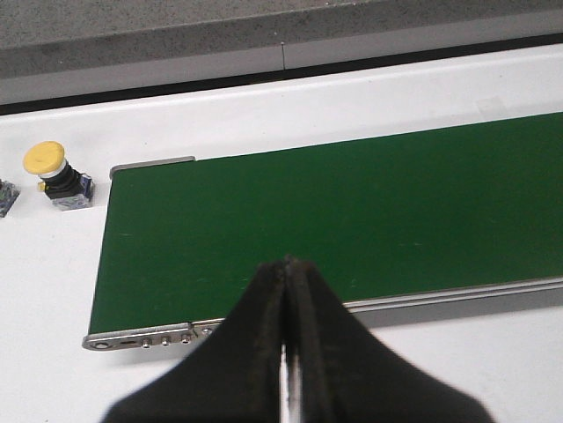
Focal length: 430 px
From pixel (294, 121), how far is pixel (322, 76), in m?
0.082 meters.
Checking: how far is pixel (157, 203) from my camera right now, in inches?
14.7 inches.
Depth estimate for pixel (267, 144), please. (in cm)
48.8 centimeters.
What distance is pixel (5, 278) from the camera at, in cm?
42.1 centimeters.
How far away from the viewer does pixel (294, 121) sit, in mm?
504 millimeters.
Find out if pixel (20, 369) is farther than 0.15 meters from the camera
Yes.
